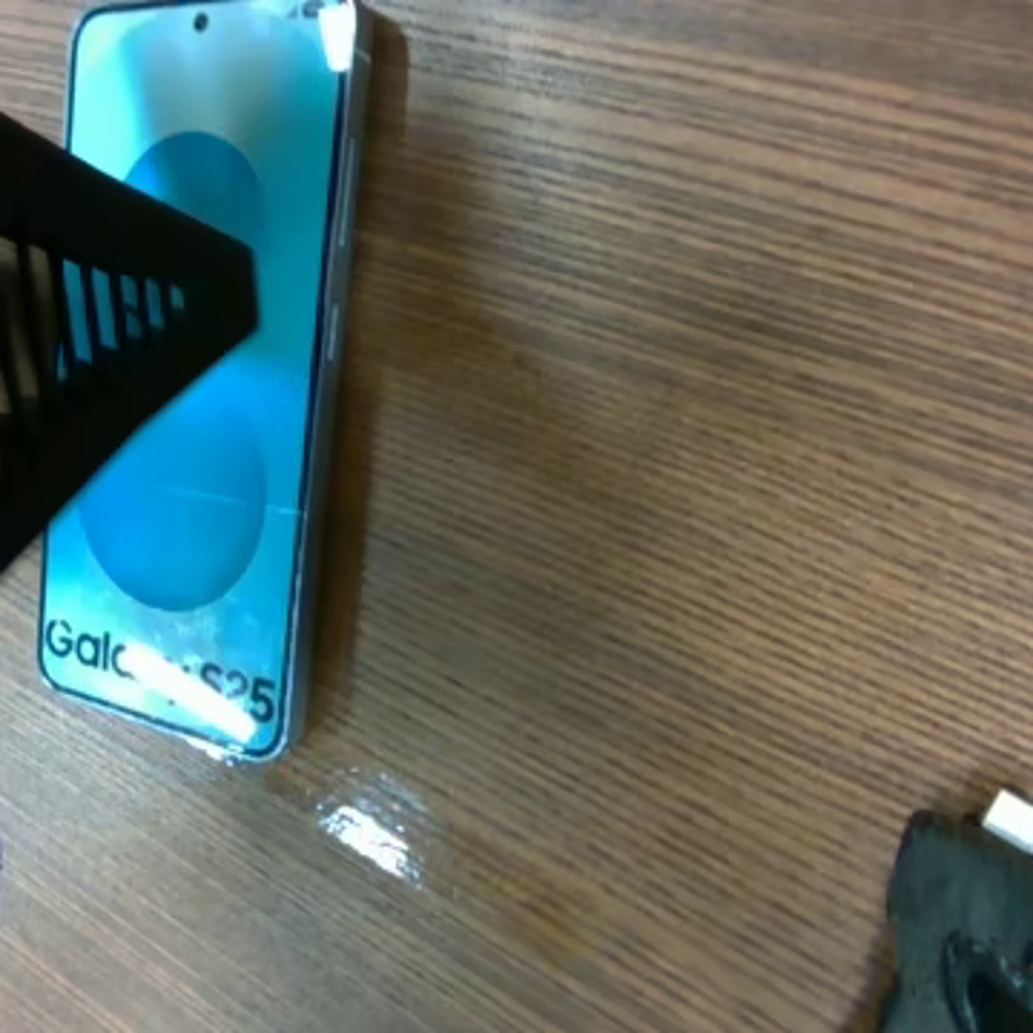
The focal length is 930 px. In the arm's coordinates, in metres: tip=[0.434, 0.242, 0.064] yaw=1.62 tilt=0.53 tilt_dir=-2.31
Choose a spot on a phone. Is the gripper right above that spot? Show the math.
Phone: pixel (213, 104)
Spot straight below the gripper: (606, 690)
Gap right in the picture ≈ -0.074 m
Gap up in the picture ≈ 0.107 m
Picture right, in the arm's axes = (cos(yaw), sin(yaw)) = (cos(1.62), sin(1.62)) = (-0.049, 0.999)
Picture up, in the arm's axes = (-sin(yaw), cos(yaw)) = (-0.999, -0.049)
Move = gap right × picture right + gap up × picture up = -0.074 × (-0.049, 0.999) + 0.107 × (-0.999, -0.049) = (-0.103, -0.079) m
Goal = tip + move = (0.434, 0.242) + (-0.103, -0.079) = (0.331, 0.163) m
Length of the move = √((-0.103)² + (-0.079)²) = 0.130 m
Lined up (within 0.02 m)? 0.130 ≥ 0.02, so no
